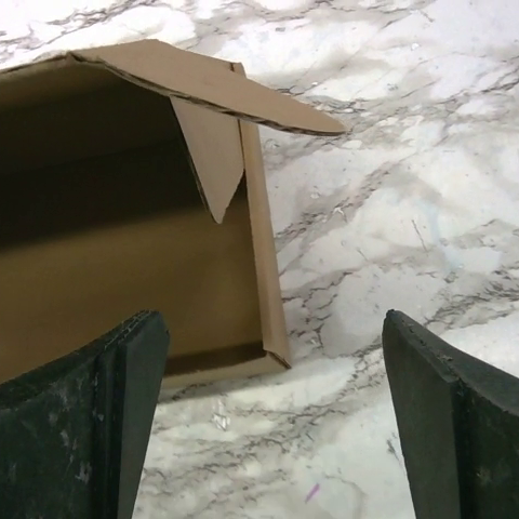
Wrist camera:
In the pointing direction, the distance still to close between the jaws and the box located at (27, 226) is 15.7 cm.
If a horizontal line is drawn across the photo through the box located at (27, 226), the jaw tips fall below it.
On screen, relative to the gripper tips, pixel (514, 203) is higher.
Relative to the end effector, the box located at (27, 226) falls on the left.
